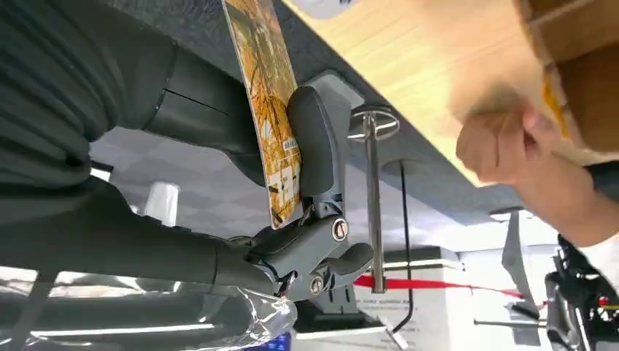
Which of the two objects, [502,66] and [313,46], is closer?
[502,66]

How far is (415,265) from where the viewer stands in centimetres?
497.9

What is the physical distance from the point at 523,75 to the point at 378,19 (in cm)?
16.9

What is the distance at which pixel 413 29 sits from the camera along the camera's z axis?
0.860ft

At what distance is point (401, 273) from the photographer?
5.101 metres

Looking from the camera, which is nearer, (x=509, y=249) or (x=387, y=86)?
(x=387, y=86)

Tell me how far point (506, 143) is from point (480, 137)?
31mm

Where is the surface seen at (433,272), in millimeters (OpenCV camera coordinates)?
(1911, 1459, 4854)

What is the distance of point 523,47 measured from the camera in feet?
0.908

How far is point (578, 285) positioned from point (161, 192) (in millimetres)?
2760

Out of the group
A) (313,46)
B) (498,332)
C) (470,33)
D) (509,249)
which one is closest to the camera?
(470,33)

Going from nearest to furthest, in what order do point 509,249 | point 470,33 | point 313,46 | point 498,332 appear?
point 470,33, point 313,46, point 509,249, point 498,332

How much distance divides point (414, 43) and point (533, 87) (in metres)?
0.154

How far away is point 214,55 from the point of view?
1358 millimetres

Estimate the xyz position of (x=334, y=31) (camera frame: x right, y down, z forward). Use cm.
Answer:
(2.1, -12.3, 26.5)

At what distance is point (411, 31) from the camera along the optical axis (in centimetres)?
26.4

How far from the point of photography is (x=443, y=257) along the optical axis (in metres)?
4.897

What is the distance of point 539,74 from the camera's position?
30.9cm

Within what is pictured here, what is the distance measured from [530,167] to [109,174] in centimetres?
277.9

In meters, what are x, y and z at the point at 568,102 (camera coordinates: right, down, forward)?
(0.149, -0.044, 0.180)

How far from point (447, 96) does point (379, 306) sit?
527.9 centimetres

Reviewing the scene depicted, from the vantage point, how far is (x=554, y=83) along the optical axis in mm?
151

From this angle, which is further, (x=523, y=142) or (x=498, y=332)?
(x=498, y=332)
